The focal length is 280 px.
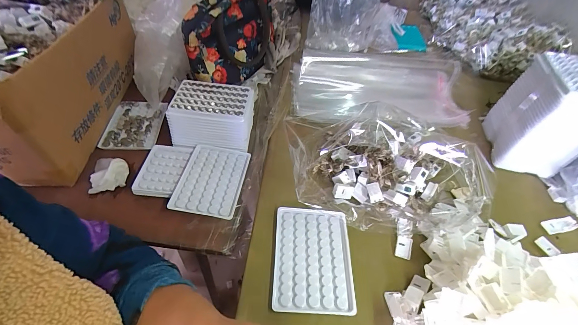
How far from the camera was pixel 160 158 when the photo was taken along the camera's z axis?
0.46 meters

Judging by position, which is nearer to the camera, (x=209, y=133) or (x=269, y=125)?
(x=209, y=133)

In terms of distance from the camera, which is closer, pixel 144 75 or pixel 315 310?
pixel 315 310

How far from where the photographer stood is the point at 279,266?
1.096 feet

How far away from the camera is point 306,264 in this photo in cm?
33.8

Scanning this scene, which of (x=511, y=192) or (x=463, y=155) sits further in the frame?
(x=511, y=192)

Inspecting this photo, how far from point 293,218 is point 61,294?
0.808 feet

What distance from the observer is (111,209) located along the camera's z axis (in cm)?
41.2

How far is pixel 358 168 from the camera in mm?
424

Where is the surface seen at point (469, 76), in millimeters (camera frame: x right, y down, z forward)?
(456, -218, 698)

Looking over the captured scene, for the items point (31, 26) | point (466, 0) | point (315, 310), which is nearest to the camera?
point (315, 310)

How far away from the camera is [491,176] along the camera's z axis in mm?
337

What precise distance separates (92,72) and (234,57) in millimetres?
242

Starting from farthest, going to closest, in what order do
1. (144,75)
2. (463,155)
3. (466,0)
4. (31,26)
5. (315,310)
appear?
(466,0) > (144,75) > (31,26) > (463,155) > (315,310)

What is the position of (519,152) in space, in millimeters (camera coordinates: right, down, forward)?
(386, -17, 464)

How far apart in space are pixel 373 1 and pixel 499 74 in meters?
0.35

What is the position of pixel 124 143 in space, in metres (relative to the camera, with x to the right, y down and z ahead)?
(-0.286, -0.034, 0.483)

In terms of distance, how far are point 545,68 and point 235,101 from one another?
1.614ft

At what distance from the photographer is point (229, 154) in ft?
1.54

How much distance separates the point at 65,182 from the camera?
0.41 m

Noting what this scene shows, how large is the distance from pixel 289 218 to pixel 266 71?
0.39m

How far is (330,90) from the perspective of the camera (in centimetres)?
57.1

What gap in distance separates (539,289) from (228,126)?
42.7 centimetres
